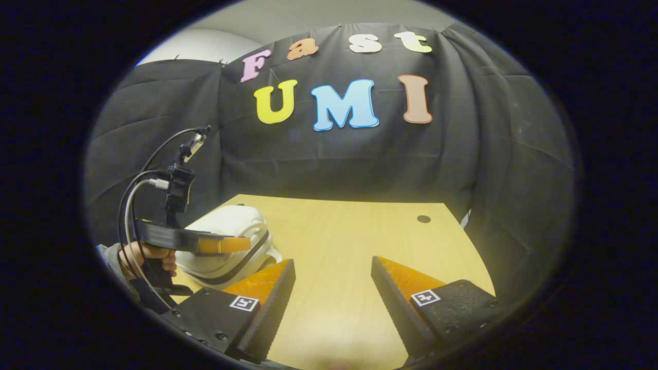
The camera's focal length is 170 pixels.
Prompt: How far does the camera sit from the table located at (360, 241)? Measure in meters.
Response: 0.47 m.

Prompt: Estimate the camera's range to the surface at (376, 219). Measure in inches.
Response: 23 in.

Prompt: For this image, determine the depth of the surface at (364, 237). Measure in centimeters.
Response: 49 cm.

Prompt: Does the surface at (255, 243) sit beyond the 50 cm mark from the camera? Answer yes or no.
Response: No.

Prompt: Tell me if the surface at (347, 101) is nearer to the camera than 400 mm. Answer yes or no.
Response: No.

